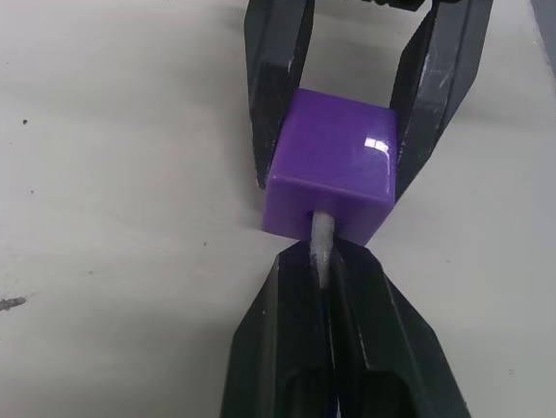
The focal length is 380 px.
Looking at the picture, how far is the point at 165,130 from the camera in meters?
0.12

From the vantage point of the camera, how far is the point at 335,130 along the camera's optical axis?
3.51 inches

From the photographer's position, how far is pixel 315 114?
0.09 meters

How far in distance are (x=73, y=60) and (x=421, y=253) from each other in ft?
0.42

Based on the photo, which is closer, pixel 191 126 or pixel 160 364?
pixel 160 364

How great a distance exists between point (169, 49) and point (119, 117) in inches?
1.35

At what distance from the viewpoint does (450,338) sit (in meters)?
0.09

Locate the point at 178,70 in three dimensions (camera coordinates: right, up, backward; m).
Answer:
(-0.034, 0.047, -0.130)

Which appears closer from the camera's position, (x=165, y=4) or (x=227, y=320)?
(x=227, y=320)

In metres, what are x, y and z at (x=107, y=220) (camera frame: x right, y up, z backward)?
(-0.045, -0.003, -0.100)

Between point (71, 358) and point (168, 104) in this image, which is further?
point (168, 104)

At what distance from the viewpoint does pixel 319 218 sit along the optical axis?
88mm

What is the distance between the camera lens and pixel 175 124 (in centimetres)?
11.8

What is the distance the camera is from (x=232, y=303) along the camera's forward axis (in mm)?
91

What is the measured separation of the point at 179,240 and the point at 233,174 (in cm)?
2.5

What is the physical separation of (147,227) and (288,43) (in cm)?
5.8

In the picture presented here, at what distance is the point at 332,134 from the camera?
3.49 inches

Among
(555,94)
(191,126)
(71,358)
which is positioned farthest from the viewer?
(555,94)

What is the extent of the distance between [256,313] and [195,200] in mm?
43

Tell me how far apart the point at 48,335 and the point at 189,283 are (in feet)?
0.10

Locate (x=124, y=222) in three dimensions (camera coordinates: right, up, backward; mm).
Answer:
(-40, -4, -100)

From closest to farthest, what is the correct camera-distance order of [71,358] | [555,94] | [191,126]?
[71,358], [191,126], [555,94]

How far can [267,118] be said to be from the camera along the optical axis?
0.09 metres
